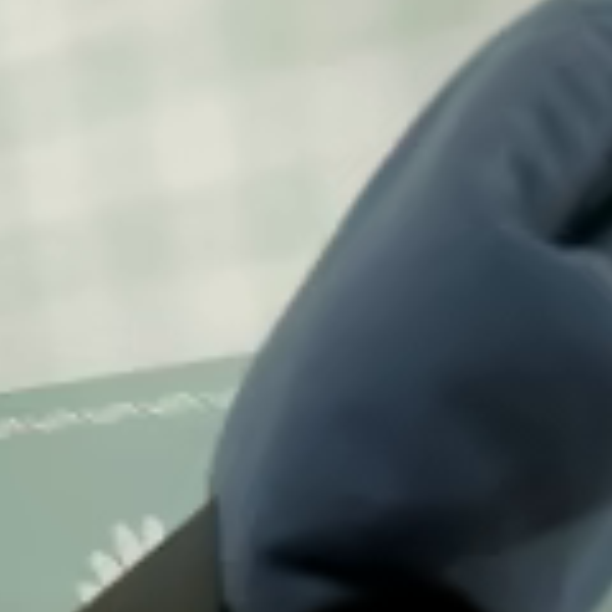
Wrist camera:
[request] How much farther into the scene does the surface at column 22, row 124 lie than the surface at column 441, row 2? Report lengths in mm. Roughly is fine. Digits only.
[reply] 93
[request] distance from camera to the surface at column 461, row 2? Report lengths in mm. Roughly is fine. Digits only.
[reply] 477
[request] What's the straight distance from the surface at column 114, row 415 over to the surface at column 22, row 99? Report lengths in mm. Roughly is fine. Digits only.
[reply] 163
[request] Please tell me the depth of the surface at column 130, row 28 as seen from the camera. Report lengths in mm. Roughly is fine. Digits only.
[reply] 541
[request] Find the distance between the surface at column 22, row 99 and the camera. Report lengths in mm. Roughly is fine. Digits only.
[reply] 572
